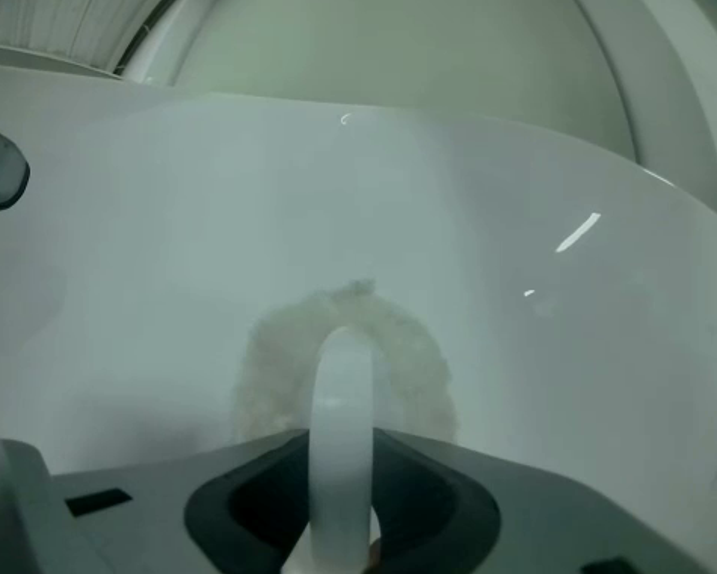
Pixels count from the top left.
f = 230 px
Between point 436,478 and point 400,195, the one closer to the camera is point 436,478.
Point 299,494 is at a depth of 7.1 centimetres.
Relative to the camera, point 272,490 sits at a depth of 5.7 centimetres.
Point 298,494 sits 7.0 centimetres from the camera.
